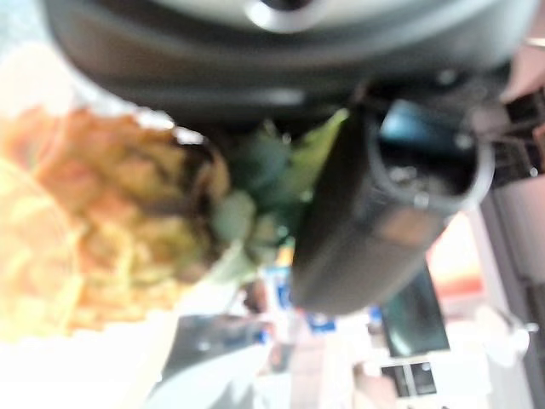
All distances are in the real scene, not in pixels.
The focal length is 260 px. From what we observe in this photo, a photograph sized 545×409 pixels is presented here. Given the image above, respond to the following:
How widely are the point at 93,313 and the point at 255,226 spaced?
6.1 cm

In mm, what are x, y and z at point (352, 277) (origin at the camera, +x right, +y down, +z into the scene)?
(19, 18, 72)

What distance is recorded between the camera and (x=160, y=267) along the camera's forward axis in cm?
8.6

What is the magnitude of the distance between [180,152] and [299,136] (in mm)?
42

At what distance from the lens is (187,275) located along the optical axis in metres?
0.090

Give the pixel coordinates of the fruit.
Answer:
(94, 221)

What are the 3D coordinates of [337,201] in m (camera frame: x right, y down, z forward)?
(0.013, -0.003, 0.062)

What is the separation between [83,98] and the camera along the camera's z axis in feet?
0.858

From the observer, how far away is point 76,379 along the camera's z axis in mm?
184

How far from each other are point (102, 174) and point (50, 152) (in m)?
0.019

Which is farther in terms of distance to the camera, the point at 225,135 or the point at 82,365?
the point at 82,365

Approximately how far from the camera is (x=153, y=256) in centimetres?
8.4

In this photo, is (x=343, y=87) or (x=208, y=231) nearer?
(x=343, y=87)

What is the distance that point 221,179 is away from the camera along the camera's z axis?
86mm

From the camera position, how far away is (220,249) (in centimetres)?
9.1

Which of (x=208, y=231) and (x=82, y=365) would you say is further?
(x=82, y=365)

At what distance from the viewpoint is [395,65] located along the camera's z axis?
4.8 cm

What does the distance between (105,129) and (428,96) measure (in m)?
0.102
